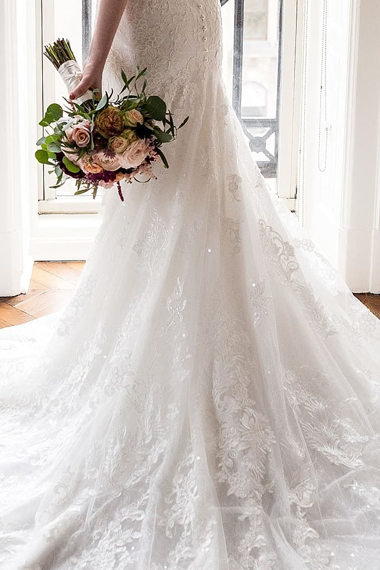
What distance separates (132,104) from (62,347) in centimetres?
75

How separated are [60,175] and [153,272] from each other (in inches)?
13.4

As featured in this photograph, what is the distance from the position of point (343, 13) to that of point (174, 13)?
1249 mm

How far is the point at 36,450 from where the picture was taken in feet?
10.1

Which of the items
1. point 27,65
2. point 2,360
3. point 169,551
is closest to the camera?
point 169,551

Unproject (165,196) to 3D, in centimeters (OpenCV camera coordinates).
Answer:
(-6, -21, 297)

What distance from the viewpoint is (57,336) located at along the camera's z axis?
10.6 feet

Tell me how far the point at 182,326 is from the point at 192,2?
30.5 inches

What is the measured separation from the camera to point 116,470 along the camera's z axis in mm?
2837

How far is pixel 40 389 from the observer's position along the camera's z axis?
10.8 ft

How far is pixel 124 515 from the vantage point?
2.77 meters

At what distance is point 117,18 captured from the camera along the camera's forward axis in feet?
9.41

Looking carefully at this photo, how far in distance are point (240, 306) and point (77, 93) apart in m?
0.62

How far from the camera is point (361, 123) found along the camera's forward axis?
4.10 metres

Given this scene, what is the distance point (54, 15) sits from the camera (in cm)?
444

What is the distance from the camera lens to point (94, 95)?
9.24ft

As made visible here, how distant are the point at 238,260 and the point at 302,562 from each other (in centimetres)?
71

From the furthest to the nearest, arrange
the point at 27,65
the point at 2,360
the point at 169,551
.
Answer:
the point at 27,65 → the point at 2,360 → the point at 169,551

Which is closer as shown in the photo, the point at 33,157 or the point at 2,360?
the point at 2,360

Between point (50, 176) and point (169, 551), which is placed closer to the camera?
point (169, 551)

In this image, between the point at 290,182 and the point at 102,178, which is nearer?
the point at 102,178

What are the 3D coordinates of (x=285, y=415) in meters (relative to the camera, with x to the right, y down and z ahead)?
(0.22, 0.29, 2.92)

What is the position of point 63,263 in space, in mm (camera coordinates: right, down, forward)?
(-459, -80, 4579)
